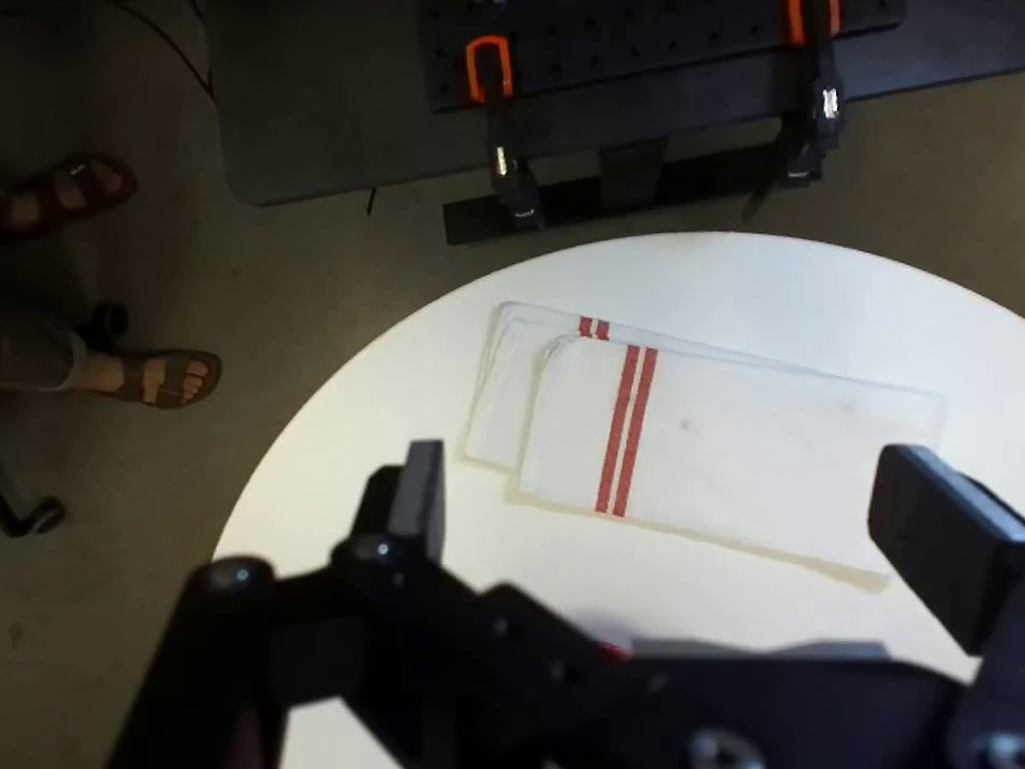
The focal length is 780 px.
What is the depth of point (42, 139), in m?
1.749
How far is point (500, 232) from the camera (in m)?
1.574
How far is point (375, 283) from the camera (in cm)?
166.9
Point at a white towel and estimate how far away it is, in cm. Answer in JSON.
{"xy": [708, 446], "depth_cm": 64.0}
